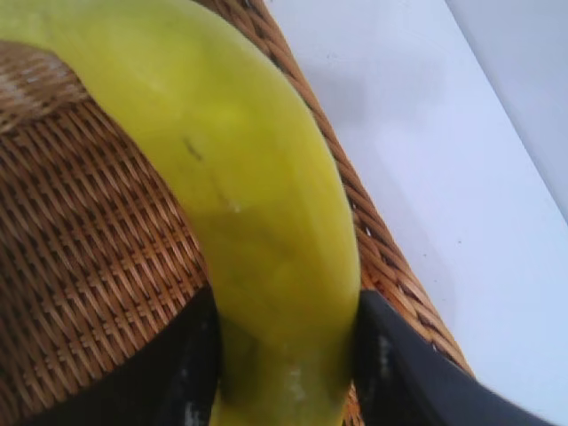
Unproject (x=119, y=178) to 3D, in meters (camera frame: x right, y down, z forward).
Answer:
(-0.074, -0.011, 0.202)

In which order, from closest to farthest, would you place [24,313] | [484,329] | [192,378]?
[192,378] → [24,313] → [484,329]

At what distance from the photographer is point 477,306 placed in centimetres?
25.7

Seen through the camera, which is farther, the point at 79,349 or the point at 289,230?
the point at 79,349

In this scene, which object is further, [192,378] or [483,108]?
[483,108]

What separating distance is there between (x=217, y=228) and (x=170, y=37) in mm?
38

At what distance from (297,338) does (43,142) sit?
0.155m

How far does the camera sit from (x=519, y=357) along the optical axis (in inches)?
10.23

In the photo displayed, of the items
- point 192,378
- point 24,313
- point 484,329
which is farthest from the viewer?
point 484,329

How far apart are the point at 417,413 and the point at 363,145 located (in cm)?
19.2

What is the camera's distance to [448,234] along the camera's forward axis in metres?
0.259

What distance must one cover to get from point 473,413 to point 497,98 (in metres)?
0.254

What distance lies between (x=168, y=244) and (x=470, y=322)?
0.170 metres

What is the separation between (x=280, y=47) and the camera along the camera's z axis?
0.544 feet

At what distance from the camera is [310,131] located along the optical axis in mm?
95

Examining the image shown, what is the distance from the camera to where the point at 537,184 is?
0.920ft

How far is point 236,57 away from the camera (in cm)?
9.1

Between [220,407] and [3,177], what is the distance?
0.145m

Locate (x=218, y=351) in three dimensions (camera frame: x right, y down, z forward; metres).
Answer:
(-0.016, 0.036, 0.111)

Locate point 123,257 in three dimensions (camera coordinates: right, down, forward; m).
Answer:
(-0.071, 0.024, 0.198)

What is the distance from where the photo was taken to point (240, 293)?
0.096 meters

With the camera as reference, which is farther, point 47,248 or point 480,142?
point 480,142

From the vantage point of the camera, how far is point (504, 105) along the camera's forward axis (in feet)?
0.922
